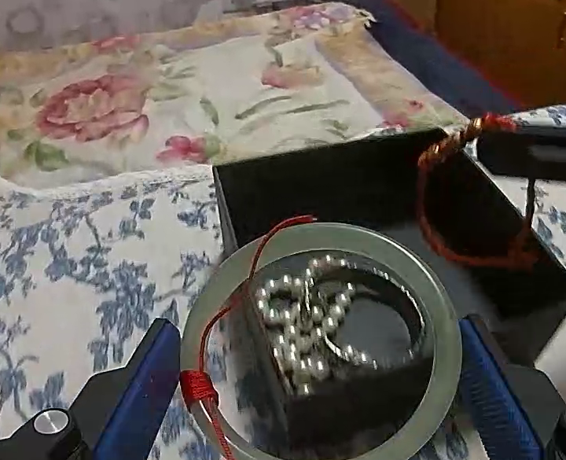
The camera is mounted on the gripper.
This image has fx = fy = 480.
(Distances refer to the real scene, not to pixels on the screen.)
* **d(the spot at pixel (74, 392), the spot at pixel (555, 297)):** 221 millimetres
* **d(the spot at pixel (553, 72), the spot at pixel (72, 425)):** 1624 millimetres
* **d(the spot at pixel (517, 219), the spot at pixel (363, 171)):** 87 millimetres
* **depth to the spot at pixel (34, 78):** 1054 millimetres
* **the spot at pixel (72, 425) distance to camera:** 74 millimetres
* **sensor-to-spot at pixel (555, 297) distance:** 185 millimetres
